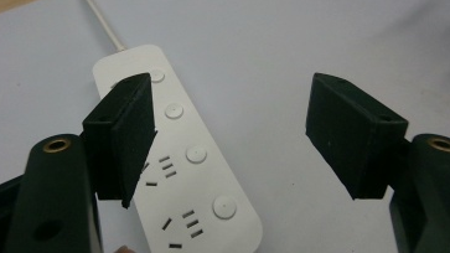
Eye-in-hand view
- How wide is the round switch at [223, 206], for grasping purposes?
- 14 mm.
